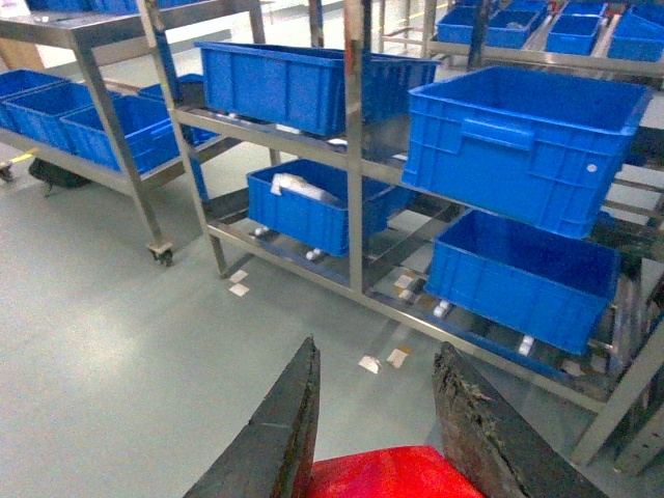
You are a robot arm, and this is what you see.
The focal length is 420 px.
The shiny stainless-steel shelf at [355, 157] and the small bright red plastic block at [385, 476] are 87.2 centimetres apart.
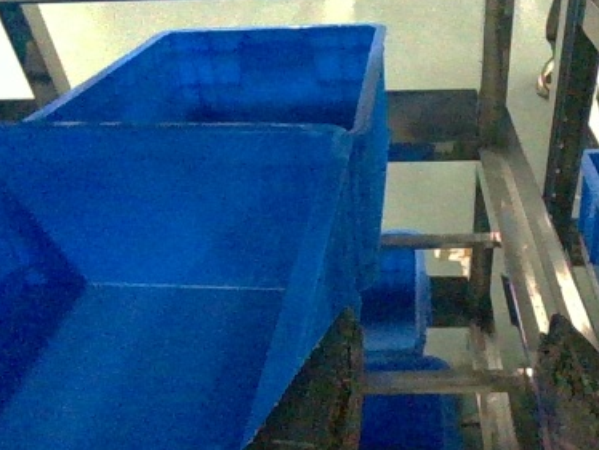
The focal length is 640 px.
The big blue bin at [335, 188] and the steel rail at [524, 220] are 36.0 centimetres apart.
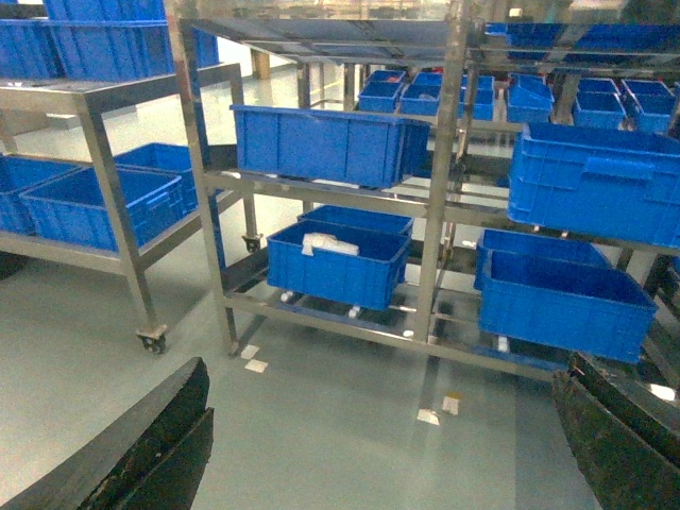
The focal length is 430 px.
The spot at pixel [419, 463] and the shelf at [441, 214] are 68.6 centimetres apart.
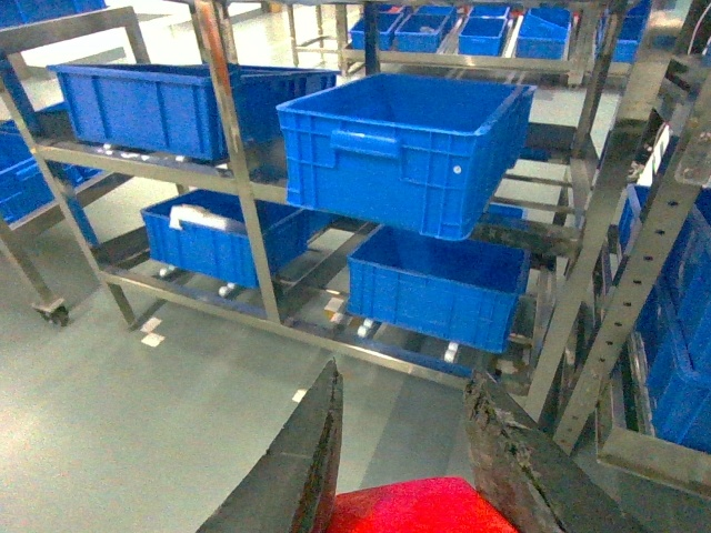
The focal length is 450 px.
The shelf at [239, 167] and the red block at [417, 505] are 88.7 centimetres apart.
